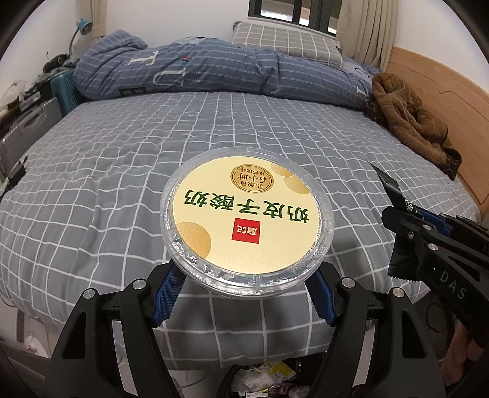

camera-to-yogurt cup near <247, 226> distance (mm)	80
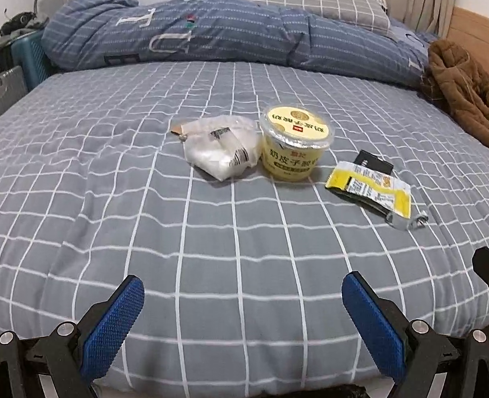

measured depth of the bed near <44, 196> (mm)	237
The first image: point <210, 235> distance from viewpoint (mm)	74
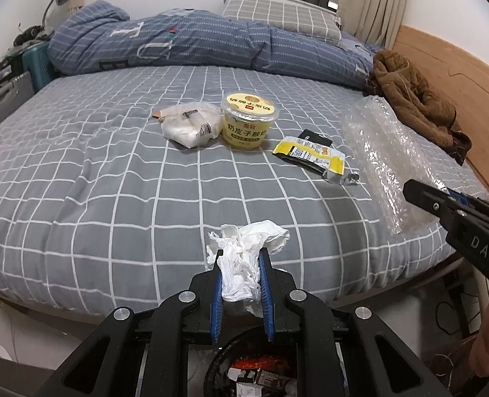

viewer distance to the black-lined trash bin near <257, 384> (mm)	359
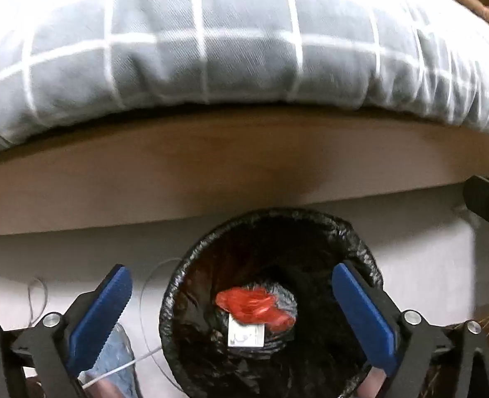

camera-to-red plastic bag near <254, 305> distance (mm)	430
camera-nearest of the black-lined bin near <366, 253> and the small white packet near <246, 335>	black-lined bin
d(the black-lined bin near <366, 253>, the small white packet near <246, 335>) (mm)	283
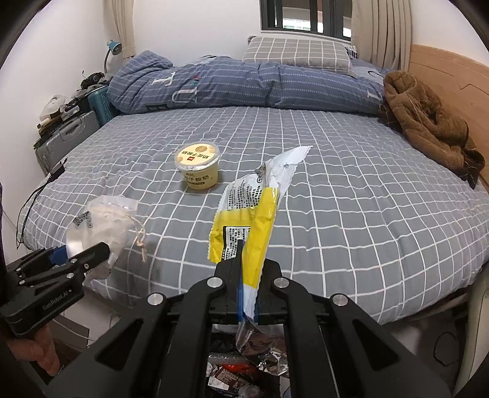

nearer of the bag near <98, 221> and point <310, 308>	point <310, 308>
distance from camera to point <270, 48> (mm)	828
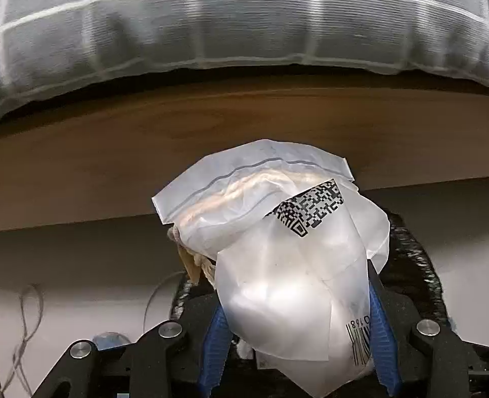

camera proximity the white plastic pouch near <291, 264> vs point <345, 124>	white plastic pouch near <291, 264>
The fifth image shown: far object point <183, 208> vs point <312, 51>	point <312, 51>
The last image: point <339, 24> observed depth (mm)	110
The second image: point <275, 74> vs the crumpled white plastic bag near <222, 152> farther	point <275, 74>
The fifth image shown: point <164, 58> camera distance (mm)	942
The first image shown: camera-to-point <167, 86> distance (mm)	672
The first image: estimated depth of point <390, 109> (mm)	612
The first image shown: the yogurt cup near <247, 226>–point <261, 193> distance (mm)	22
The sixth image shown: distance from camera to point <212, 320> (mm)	85
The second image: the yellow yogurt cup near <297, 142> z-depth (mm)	245
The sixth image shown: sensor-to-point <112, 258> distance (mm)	556
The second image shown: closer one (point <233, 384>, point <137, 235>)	point <233, 384>
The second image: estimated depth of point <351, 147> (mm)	364
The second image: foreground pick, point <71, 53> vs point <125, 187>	point <125, 187>
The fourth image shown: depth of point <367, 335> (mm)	76
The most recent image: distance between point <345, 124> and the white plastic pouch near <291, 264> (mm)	143
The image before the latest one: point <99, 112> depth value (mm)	836
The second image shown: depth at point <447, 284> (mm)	191
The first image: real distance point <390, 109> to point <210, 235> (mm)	1006
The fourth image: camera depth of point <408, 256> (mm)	585
